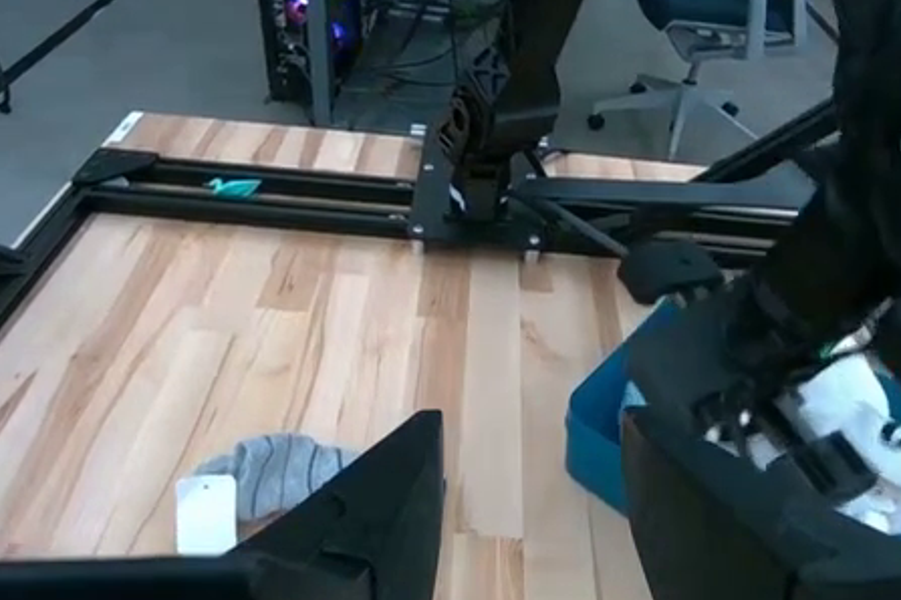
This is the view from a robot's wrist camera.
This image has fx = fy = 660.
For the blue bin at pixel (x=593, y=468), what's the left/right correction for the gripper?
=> Right by 63 mm
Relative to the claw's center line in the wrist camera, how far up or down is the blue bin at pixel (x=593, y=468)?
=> Down by 177 mm
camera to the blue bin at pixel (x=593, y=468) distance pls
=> 428 mm
